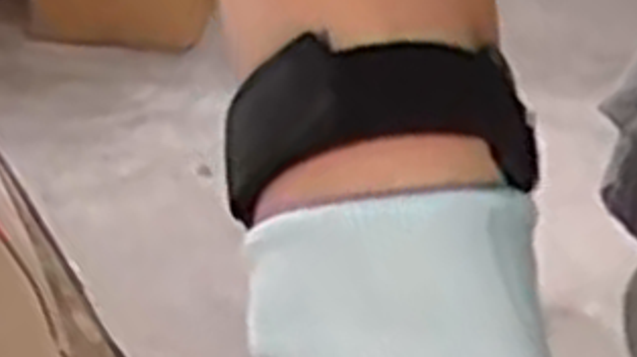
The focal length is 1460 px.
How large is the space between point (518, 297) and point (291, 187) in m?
0.05

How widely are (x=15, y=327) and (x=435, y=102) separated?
2.288 feet

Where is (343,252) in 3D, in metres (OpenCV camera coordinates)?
(0.005, 0.015, 0.294)

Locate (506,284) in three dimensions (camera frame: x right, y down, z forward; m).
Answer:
(0.037, 0.021, 0.299)

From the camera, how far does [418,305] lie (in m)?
0.29

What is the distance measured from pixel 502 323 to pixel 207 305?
6.301 ft

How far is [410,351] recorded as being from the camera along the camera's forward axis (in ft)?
0.94

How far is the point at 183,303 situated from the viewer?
7.226 feet

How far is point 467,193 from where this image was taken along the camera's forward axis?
0.978ft

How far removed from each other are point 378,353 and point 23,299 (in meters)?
0.71

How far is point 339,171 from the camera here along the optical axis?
0.982 feet

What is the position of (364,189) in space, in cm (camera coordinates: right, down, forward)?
(0.9, 0.2, 29.8)

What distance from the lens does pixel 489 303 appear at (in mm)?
296

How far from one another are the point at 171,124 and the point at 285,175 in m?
2.34

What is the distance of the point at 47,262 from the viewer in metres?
0.84

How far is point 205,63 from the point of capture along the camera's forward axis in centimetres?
287.1

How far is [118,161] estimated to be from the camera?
102.24 inches
